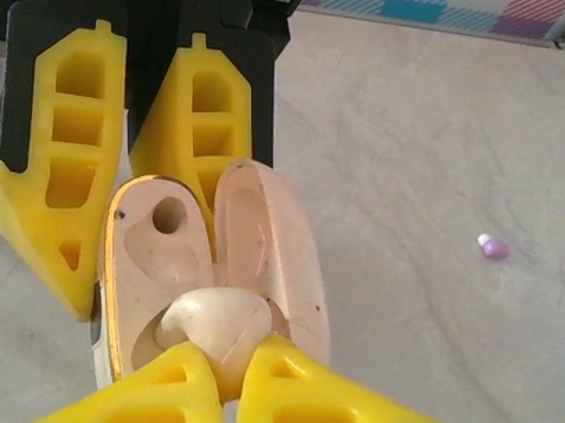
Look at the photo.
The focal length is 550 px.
Measured from the camera, pixel [204, 139] is 133 millimetres away.
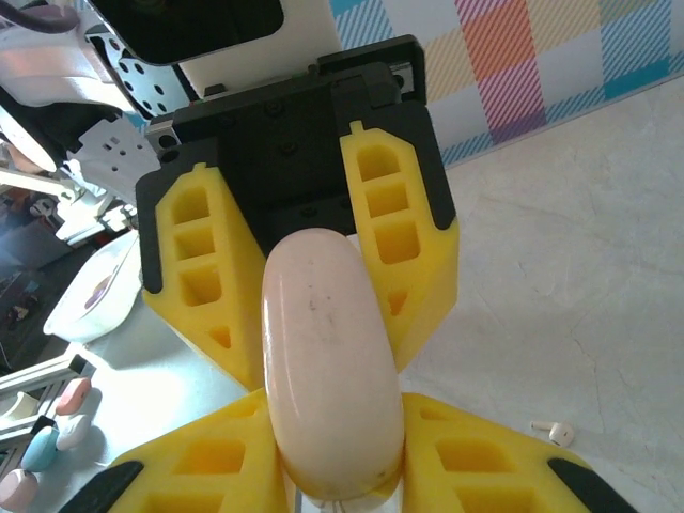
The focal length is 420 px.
Measured from the camera, pixel [221, 356] is 101 millimetres away.
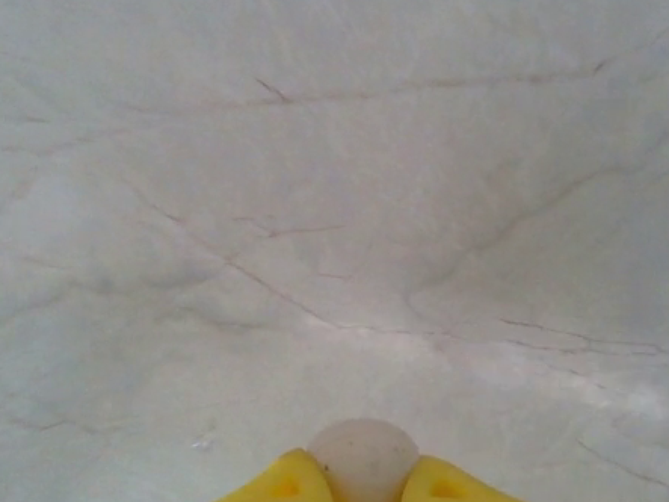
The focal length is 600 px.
Measured from the camera, pixel [234, 106] is 128 millimetres away.
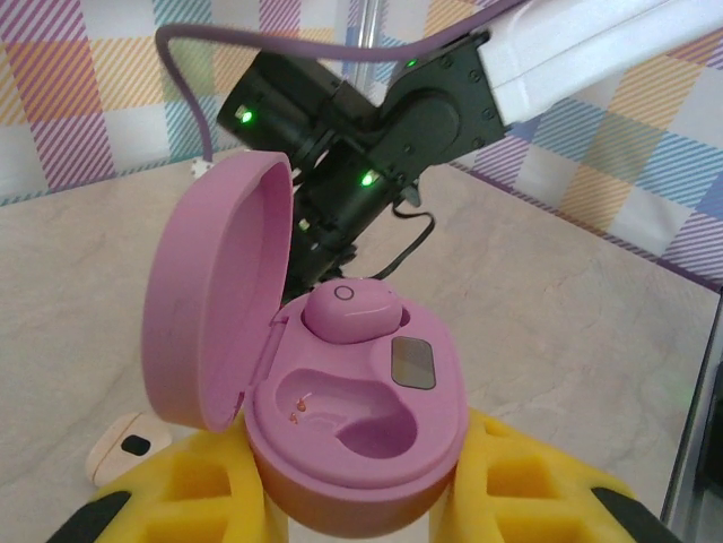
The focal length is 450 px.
Measured from the camera, pixel [294, 272] is 323 millimetres away.
